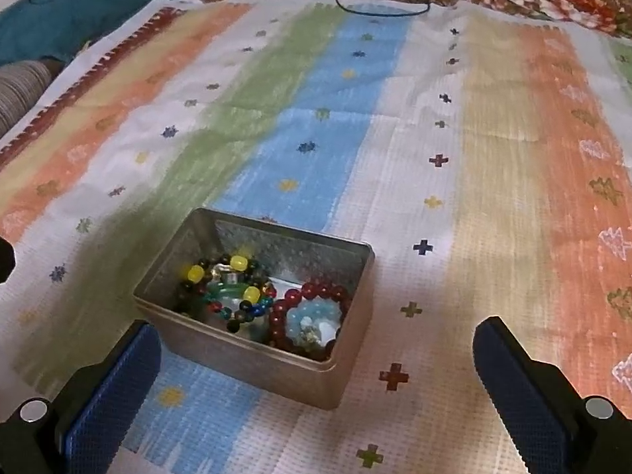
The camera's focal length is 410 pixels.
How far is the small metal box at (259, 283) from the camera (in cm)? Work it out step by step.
Actual span ≈ 10.8 cm
Endpoints: (228, 374), (280, 225)
Apparent span = sqrt((280 - 228)^2 + (374 - 225)^2) = 158 px
Depth = focal length * actual span / apparent span = 410 * 10.8 / 158 = 28.0 cm
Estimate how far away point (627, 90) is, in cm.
48.3
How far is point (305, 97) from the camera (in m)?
0.510
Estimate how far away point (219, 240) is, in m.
0.319
